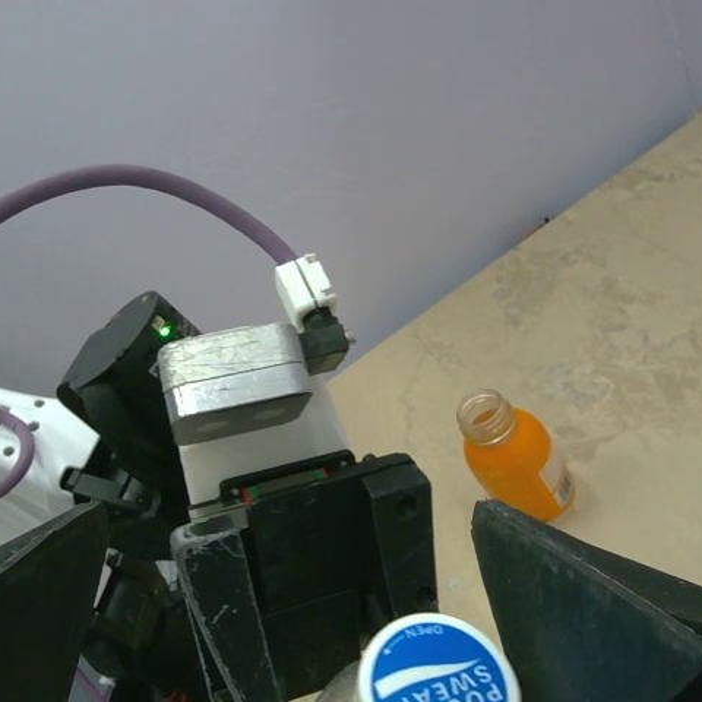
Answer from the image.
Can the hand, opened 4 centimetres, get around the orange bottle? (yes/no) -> No.
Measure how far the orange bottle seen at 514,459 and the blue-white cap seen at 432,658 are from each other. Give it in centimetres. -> Best guess: 36.1 centimetres.
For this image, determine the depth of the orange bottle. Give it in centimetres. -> It's roughly 45.5 centimetres from the lens.
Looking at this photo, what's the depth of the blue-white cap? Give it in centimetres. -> Somewhere near 11.8 centimetres.
